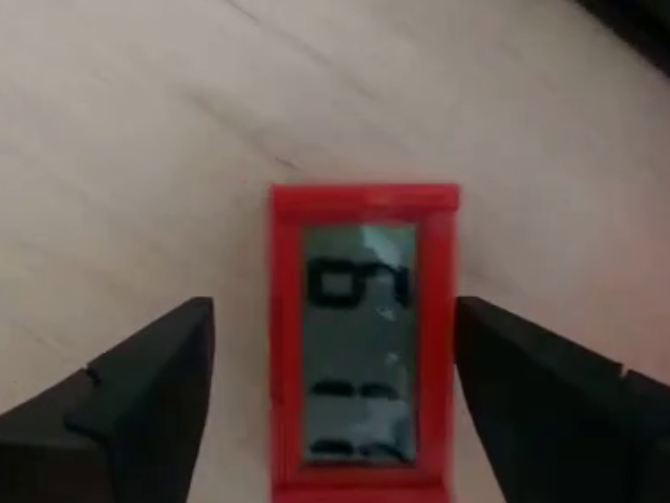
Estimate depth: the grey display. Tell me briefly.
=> 3.9in, roughly.
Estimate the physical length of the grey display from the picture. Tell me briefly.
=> Around 1.6in long.
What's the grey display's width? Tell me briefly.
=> Around 0.8in, I'd say.
